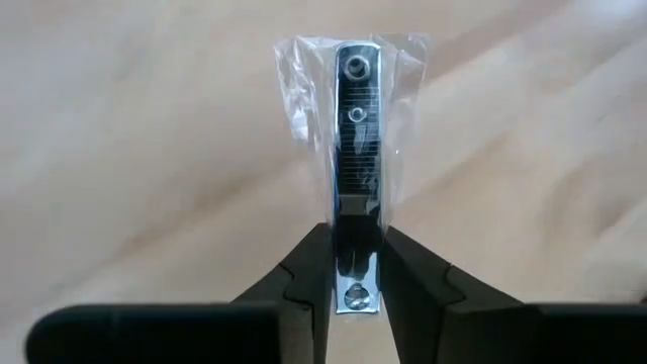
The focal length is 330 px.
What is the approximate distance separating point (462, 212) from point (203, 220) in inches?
5.20

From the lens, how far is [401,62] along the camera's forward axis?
16.9 centimetres

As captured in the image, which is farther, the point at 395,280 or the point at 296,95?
the point at 296,95

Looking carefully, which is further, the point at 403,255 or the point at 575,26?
the point at 575,26

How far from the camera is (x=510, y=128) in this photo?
188 mm

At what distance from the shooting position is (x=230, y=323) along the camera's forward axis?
0.035 m

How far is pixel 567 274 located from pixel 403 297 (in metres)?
0.180

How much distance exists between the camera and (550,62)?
198 mm

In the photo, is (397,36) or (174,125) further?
(397,36)

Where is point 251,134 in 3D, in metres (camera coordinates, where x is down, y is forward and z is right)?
(-0.023, 0.147, -0.034)

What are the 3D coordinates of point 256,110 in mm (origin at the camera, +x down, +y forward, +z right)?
(-34, 148, -32)

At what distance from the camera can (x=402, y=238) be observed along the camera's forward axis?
92 millimetres

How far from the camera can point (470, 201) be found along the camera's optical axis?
179 mm

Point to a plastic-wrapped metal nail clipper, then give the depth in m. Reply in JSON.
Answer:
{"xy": [359, 152], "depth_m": 0.088}

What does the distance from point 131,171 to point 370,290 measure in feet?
0.349

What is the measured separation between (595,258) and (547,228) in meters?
0.045

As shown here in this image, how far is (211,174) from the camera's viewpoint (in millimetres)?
142

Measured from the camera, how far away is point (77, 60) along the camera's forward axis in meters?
0.129
